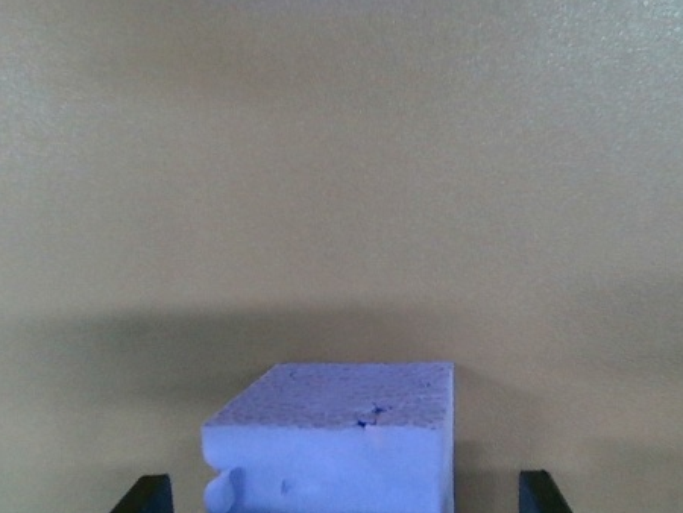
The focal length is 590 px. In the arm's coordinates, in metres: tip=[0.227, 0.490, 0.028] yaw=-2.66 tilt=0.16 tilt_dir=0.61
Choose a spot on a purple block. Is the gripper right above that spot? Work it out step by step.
Purple block: pixel (331, 486)
Where the gripper would land: (347, 481)
Gap right in the image ≈ 0.004 m
Gap up in the image ≈ 0.017 m
Image right, in the arm's axes = (cos(yaw), sin(yaw)) = (cos(-2.66), sin(-2.66)) = (-0.886, -0.463)
Image up, in the arm's axes = (-sin(yaw), cos(yaw)) = (0.463, -0.886)
Move = gap right · image right + gap up · image up = 0.004 · (-0.886, -0.463) + 0.017 · (0.463, -0.886) = (0.004, -0.017) m
Target = tip + move = (0.227, 0.490) + (0.004, -0.017) = (0.231, 0.473) m
Length of the move = √(0.004² + (-0.017)²) = 0.017 m
Lined up (within 0.02 m)? 0.017 < 0.02, so yes
